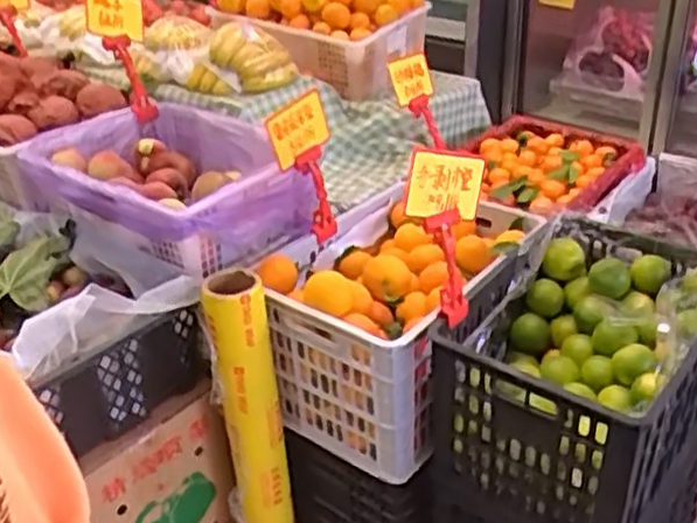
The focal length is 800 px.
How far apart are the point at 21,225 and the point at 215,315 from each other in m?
0.47

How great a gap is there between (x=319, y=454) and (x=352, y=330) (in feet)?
1.19

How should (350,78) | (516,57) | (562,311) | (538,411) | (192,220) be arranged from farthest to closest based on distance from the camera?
1. (516,57)
2. (350,78)
3. (562,311)
4. (192,220)
5. (538,411)

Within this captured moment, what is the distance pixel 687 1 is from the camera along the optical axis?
1.60 metres

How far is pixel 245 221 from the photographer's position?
1.37 m

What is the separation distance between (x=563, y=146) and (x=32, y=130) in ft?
3.46

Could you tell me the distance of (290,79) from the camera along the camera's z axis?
1.65 metres

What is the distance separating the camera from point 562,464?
1201 mm

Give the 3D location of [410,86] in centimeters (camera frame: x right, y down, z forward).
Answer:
(12.5, -35.1, 160.9)

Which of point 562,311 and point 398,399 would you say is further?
point 562,311

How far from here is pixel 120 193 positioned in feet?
4.26

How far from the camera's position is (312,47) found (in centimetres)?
168.7

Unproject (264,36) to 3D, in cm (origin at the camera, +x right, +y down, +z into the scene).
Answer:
(-16.2, -43.3, 155.5)

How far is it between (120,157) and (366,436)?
2.229ft

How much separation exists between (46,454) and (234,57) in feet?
4.44

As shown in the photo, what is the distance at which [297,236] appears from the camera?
4.954ft

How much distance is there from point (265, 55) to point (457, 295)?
0.66m

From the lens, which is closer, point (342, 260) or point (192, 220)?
point (192, 220)

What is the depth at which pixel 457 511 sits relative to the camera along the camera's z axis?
1.45 meters

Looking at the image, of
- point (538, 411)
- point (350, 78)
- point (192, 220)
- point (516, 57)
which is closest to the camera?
point (538, 411)

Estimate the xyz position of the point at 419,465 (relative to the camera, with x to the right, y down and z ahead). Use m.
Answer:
(0.131, 0.374, 1.467)

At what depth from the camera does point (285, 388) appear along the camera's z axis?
1484 mm

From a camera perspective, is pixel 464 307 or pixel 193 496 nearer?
pixel 464 307
